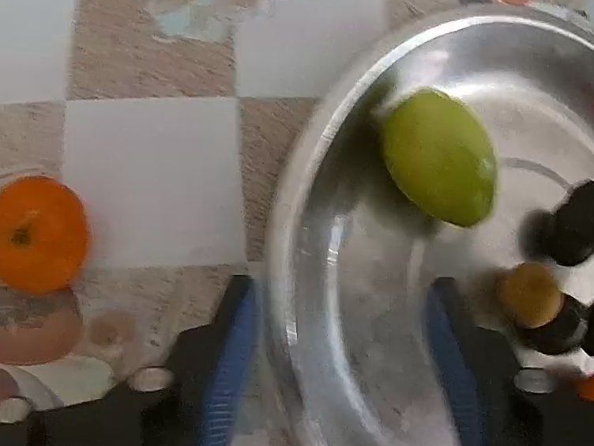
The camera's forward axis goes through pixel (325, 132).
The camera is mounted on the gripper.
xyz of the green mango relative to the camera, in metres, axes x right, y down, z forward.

[0.034, -0.001, 0.160]

